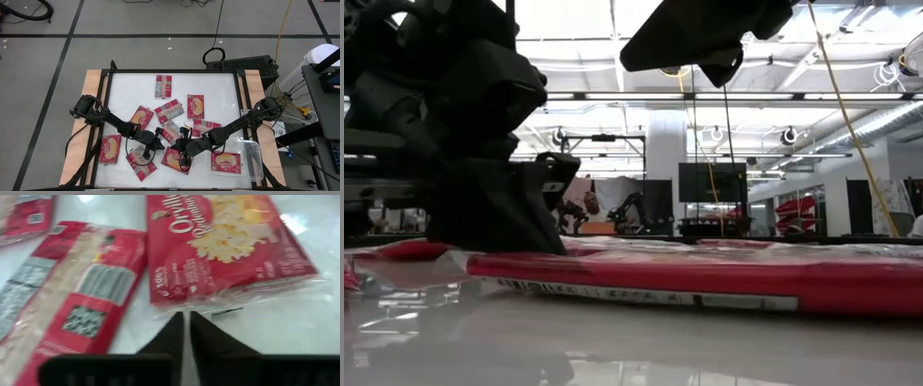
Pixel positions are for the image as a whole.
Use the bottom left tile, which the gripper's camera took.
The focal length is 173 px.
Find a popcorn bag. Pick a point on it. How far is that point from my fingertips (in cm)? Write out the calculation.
Where the fingertips would meet: at (187, 322), depth ~ 11.0 cm
Popcorn bag: at (223, 242), depth ~ 11.9 cm
Ahead = object depth - fingertip depth = 11.9 - 11.0 = 0.9 cm
Right of the fingertips ~ 2.6 cm
Down from the fingertips ~ -5.3 cm
Distance = sqrt(ahead**2 + right**2 + down**2) = sqrt(0.9**2 + 2.6**2 + (-5.3)**2) = 6.0 cm
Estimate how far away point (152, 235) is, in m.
0.135
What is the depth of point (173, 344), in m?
0.065
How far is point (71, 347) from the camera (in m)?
0.099
